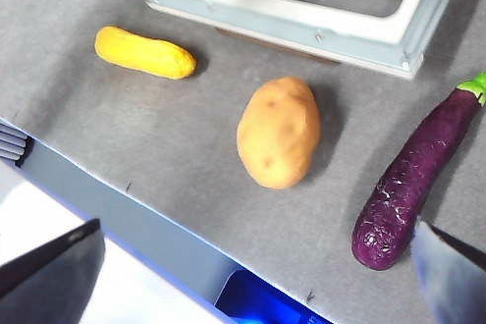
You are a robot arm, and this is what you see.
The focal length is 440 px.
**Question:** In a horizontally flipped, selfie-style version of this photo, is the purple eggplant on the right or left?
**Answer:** left

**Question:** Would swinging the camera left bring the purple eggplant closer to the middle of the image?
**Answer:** no

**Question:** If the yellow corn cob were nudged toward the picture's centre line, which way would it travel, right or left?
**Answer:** right

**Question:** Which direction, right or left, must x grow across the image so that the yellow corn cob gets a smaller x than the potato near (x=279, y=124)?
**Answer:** right

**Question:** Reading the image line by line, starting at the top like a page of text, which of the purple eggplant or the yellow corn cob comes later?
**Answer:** the purple eggplant

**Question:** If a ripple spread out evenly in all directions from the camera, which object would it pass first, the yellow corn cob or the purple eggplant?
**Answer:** the purple eggplant

